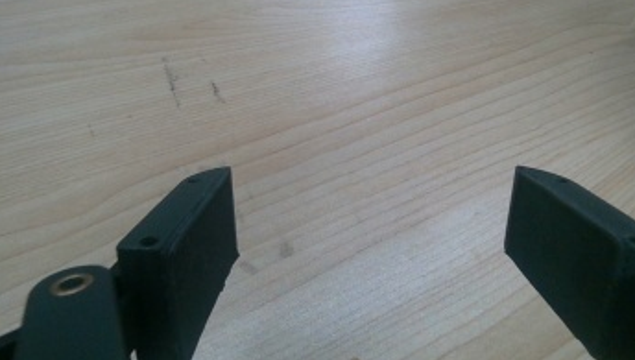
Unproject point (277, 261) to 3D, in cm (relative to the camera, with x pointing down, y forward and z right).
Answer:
(3.3, 16.7, -1.6)

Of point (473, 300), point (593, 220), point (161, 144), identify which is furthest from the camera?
point (161, 144)

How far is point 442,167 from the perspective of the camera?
19.7cm

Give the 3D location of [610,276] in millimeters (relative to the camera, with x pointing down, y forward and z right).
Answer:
(17, 68, 51)

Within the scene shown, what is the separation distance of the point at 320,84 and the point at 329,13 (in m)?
0.068

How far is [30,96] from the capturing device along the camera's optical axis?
0.211 meters

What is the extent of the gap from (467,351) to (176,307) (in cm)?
12.1

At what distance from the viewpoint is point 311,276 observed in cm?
16.4

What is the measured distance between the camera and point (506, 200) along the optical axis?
0.616 ft

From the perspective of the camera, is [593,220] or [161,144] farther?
[161,144]

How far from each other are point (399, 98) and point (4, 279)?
19.7cm

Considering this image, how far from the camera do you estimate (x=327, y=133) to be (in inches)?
8.10

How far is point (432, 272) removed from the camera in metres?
0.166

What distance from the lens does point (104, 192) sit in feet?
0.594

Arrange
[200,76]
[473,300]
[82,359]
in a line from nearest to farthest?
[82,359], [473,300], [200,76]

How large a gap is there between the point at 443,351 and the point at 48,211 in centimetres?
17.2

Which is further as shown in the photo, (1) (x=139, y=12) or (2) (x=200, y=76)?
(1) (x=139, y=12)

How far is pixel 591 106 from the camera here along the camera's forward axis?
0.743 feet

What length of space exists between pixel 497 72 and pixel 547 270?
18.6cm

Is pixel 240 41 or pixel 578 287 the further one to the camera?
pixel 240 41

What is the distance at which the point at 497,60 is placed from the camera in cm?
24.6

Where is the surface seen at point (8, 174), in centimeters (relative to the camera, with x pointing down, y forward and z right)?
(-0.3, 18.4, -13.9)

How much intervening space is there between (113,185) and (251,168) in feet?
0.204
